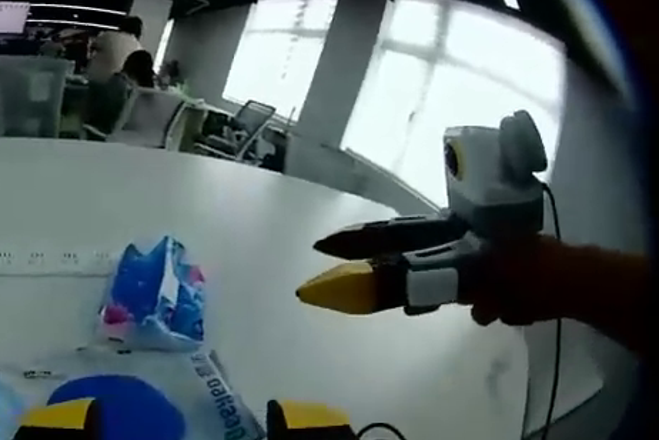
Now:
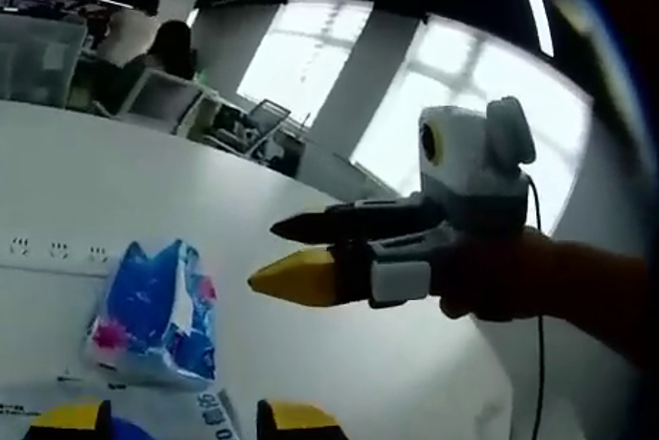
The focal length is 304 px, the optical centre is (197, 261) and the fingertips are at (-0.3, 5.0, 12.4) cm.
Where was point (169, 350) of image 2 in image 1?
[164, 321]
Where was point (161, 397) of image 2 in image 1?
[160, 357]
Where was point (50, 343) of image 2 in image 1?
[69, 327]
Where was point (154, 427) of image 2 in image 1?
[155, 380]
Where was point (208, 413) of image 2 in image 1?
[200, 368]
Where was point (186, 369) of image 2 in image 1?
[178, 332]
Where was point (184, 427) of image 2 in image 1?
[180, 379]
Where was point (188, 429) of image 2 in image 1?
[184, 380]
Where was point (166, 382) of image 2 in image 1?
[164, 348]
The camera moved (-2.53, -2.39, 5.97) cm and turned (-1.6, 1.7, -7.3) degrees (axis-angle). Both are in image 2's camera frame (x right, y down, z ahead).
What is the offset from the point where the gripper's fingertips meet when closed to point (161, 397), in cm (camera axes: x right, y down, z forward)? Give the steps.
Same point in image 1: (160, 357)
Lens distortion: too large to triangulate
Estimated depth ≈ 20.0 cm
Right of the camera ≈ -2.5 cm
Down from the camera ≈ 9.7 cm
Offset = (right, down, depth) − fingertips = (-2.5, 9.7, 20.0) − (-0.3, 5.0, 12.4) = (-2.2, 4.7, 7.6) cm
Is that point where the fingertips would close? no
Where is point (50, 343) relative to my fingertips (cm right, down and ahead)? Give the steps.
Same point in image 1: (69, 327)
Lens distortion: too large to triangulate
Estimated depth ≈ 21.2 cm
Right of the camera ≈ -11.5 cm
Down from the camera ≈ 6.4 cm
Offset = (right, down, depth) − fingertips = (-11.5, 6.4, 21.2) − (-0.3, 5.0, 12.4) = (-11.2, 1.4, 8.8) cm
Is that point where the fingertips would close? no
